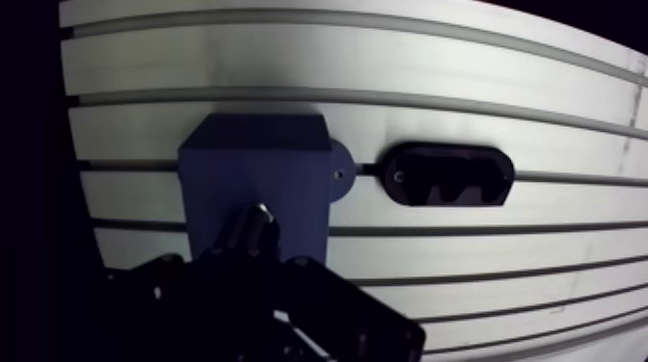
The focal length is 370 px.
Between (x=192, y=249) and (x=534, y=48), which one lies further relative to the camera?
(x=534, y=48)

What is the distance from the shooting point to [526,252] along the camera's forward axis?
11.68 inches

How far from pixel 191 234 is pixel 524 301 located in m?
0.32

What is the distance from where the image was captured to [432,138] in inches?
9.68

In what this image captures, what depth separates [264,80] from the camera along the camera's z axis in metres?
0.22

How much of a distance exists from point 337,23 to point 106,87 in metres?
0.16

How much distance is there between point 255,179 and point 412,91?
0.400 ft

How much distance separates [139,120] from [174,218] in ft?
0.26

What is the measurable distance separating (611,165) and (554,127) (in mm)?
90

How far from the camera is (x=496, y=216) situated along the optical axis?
0.28 meters

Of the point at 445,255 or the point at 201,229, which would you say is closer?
the point at 201,229

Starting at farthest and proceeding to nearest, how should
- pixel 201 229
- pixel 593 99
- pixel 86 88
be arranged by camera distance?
pixel 593 99 → pixel 86 88 → pixel 201 229

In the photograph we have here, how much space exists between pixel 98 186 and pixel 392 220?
227mm

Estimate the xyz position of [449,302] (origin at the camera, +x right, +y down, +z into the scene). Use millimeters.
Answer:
(119, 103, 315)

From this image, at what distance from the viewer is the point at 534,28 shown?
0.694 feet

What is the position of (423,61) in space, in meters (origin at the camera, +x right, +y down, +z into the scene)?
(0.067, -0.084, 0.222)

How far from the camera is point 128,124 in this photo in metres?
0.23

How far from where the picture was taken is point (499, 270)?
30.2cm

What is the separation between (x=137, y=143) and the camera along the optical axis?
23.5 cm

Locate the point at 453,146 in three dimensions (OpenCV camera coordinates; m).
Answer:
(0.092, -0.031, 0.243)

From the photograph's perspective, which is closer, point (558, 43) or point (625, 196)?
point (558, 43)

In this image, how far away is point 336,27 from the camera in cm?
21.1

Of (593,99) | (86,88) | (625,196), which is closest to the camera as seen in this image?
(86,88)
